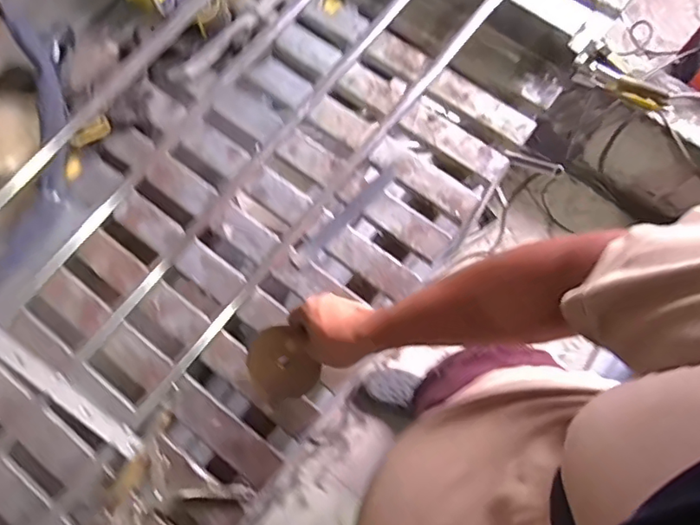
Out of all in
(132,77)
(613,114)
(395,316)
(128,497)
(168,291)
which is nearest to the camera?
(395,316)

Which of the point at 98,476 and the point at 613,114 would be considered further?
the point at 613,114

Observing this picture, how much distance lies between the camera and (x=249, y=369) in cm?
71.8

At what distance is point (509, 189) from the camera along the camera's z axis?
5.600 feet

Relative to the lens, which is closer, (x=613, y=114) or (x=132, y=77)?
(x=132, y=77)

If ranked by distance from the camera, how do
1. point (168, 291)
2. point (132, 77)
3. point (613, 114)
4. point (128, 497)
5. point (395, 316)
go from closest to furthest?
point (395, 316) → point (128, 497) → point (168, 291) → point (132, 77) → point (613, 114)

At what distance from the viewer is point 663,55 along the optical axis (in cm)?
144.7

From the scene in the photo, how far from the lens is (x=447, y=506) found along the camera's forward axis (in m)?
0.403

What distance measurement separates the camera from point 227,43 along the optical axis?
848mm

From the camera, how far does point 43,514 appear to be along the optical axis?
27.65 inches

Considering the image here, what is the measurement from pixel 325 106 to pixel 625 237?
549 mm

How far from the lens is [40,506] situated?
0.706m

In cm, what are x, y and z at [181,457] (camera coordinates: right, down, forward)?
(-22.2, 25.7, 71.7)

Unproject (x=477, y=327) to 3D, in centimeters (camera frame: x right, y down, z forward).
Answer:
(12.0, 6.0, 50.6)

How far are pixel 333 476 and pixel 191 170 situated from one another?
39.94 inches

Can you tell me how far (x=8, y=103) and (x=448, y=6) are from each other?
686 millimetres

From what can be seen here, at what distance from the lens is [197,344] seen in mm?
735

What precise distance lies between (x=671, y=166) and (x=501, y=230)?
1.562ft

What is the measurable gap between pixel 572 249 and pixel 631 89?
47.7cm

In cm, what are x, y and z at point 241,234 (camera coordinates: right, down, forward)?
(-16.0, -4.2, 78.8)

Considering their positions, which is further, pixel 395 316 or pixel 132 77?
pixel 132 77

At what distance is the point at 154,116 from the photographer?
83.6 cm

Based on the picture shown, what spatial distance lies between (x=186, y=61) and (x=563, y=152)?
1211 millimetres
